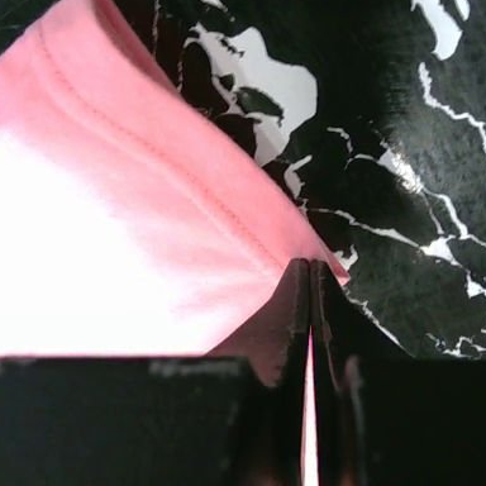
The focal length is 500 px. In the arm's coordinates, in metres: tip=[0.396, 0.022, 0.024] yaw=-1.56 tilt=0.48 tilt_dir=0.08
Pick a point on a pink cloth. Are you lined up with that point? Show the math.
Pink cloth: pixel (85, 219)
Going straight down, the gripper lands at: (310, 252)
Gap right in the picture ≈ -0.067 m
Gap up in the picture ≈ 0.017 m
Picture right, in the arm's axes = (cos(yaw), sin(yaw)) = (cos(-1.56), sin(-1.56)) = (0.011, -1.000)
Picture up, in the arm's axes = (-sin(yaw), cos(yaw)) = (1.000, 0.011)
Move = gap right * picture right + gap up * picture up = -0.067 * (0.011, -1.000) + 0.017 * (1.000, 0.011) = (0.016, 0.067) m
Target = tip + move = (0.396, 0.022) + (0.016, 0.067) = (0.412, 0.089) m
Distance to move = sqrt(0.016^2 + 0.067^2) = 0.069 m
Lined up (within 0.02 m)? 0.069 >= 0.02, so no
